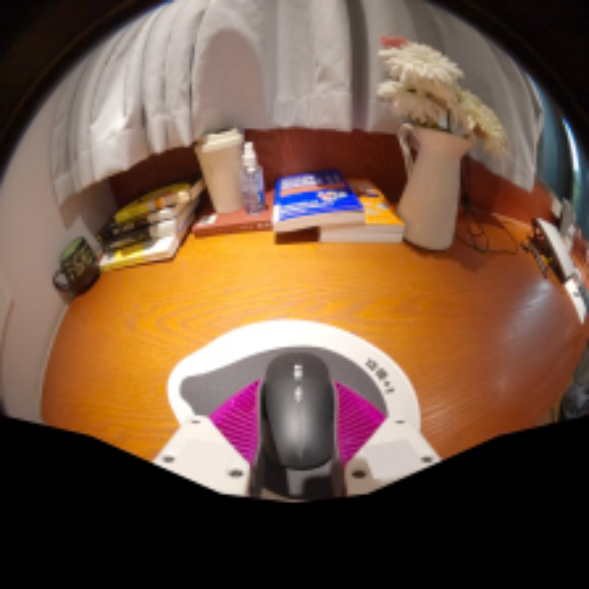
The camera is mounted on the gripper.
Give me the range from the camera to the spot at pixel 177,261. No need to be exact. 370 mm.
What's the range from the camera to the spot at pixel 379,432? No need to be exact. 85 mm.
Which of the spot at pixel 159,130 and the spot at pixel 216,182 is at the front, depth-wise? The spot at pixel 159,130.
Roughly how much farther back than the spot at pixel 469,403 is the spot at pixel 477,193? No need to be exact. 297 mm.
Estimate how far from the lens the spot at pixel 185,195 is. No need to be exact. 357 mm.
